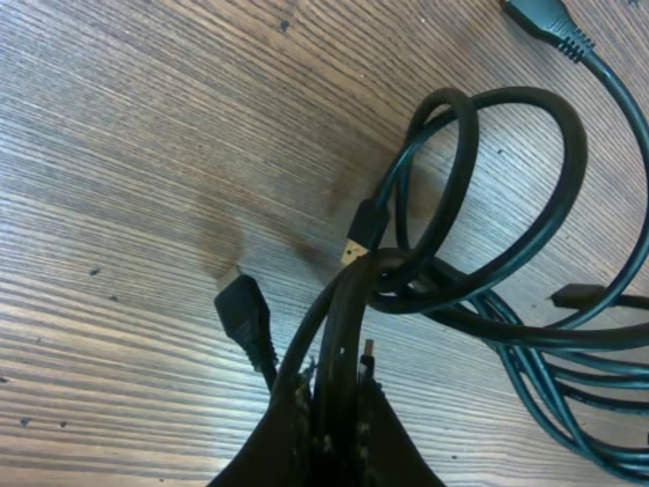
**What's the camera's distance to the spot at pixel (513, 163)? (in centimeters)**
23.1 cm.

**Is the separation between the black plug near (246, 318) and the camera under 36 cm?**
Yep.

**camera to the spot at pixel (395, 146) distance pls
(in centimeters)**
20.2 cm.

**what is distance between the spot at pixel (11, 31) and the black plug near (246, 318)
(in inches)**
5.1 in.

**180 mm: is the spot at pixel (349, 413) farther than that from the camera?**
Nope.

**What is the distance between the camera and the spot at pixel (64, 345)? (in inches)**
7.8 in.

